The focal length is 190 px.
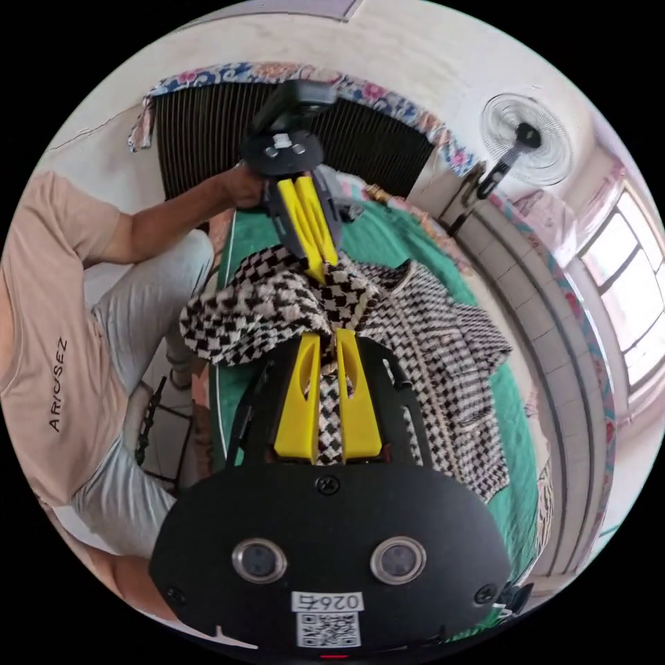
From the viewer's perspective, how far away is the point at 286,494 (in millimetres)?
42

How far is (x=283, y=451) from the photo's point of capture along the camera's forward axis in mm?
60

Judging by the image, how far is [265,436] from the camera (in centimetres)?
6.3

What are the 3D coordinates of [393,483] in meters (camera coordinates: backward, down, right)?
(-0.044, 0.041, 0.018)

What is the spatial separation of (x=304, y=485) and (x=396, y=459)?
3.2 cm

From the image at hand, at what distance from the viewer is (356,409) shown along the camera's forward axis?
7.4 centimetres

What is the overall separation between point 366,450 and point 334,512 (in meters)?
0.025

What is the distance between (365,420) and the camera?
0.069 m

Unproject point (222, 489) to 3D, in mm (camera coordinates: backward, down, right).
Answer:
(-41, 45, -32)

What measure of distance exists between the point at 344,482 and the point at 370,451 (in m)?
0.017

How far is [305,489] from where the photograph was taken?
0.043 metres

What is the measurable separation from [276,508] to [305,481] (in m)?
0.011

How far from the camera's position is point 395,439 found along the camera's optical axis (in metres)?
0.062

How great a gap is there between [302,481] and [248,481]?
16 mm

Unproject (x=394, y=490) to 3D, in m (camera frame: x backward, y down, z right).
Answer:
(-0.042, 0.043, 0.018)

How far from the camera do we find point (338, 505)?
0.131ft

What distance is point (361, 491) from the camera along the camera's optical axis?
43 millimetres
